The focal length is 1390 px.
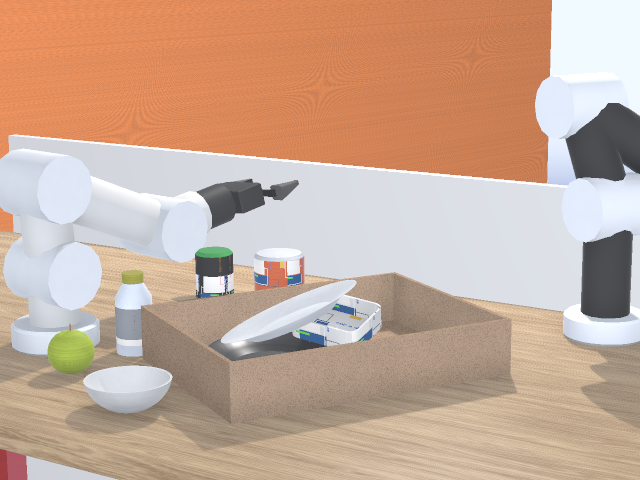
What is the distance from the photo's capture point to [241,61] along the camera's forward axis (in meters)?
5.556

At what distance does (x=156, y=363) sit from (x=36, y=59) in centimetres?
322.9

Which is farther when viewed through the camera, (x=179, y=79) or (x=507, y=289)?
(x=179, y=79)

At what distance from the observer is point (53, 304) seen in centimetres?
191.5

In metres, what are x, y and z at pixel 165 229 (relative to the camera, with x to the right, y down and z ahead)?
(-0.228, -0.015, 2.054)

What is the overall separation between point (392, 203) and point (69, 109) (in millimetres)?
2876

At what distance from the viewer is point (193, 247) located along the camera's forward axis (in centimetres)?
210.2

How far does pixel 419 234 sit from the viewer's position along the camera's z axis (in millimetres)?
2344

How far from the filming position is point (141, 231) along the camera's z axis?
80.39 inches

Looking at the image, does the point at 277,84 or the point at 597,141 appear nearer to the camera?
the point at 597,141

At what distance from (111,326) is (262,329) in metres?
0.316

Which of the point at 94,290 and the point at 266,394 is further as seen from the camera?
the point at 94,290

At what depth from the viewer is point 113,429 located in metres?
1.633

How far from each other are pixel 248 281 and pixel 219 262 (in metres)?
0.401

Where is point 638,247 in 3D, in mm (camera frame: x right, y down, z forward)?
(489, 12, 2138)

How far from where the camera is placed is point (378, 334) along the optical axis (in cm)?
200.4

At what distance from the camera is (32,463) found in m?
2.964

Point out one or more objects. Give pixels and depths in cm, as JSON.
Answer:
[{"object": "bottle", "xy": [130, 313], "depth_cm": 190.5}, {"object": "bowl", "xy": [128, 382], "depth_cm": 174.9}]
